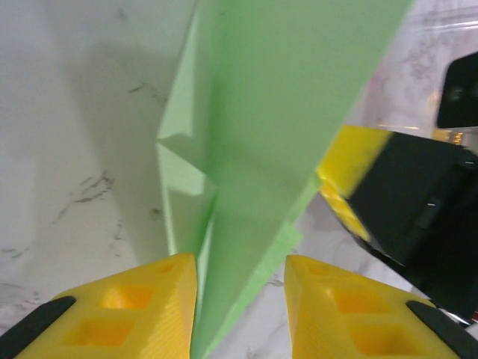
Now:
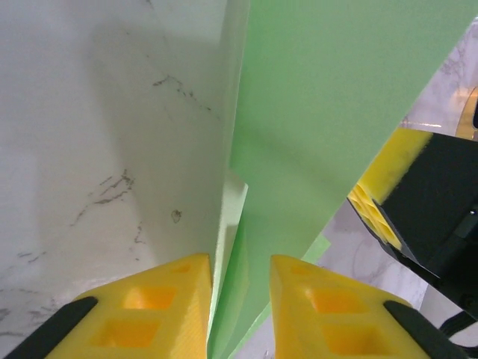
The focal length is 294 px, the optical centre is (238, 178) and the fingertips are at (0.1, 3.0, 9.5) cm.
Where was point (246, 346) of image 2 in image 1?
[227, 341]
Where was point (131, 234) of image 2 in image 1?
[111, 231]
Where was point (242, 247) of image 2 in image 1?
[219, 244]
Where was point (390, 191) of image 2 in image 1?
[356, 186]
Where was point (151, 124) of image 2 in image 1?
[129, 128]
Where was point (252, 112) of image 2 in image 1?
[220, 115]
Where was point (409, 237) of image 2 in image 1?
[376, 229]
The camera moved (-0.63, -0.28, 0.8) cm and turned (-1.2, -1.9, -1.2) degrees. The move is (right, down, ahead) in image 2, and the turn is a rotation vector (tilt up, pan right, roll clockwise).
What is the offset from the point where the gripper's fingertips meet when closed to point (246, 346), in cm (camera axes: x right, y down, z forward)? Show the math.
Same point in image 1: (227, 341)
Lens distortion: small, but there's too little parallax to triangulate reliably
Estimated depth ≈ 16.6 cm
Right of the camera = (x - centre x) × depth / focal length = (246 - 238) × 16.6 / 294 = 0.5 cm
Down from the camera = (y - centre y) × depth / focal length = (346 - 178) × 16.6 / 294 = 9.5 cm
Offset = (right, down, depth) - fingertips = (0.5, 9.5, 16.6) - (0.1, 3.0, 9.5) = (0.4, 6.5, 7.1) cm
Between the fingers? no
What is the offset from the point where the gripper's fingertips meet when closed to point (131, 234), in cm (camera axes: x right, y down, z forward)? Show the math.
Same point in image 1: (111, 231)
Lens distortion: small, but there's too little parallax to triangulate reliably
Estimated depth ≈ 9.9 cm
Right of the camera = (x - centre x) × depth / focal length = (131 - 238) × 9.9 / 294 = -3.6 cm
Down from the camera = (y - centre y) × depth / focal length = (234 - 178) × 9.9 / 294 = 1.9 cm
Offset = (right, down, depth) - fingertips = (-3.6, 1.9, 9.9) - (0.1, 3.0, 9.5) = (-3.7, -1.1, 0.4) cm
Between the fingers? maybe
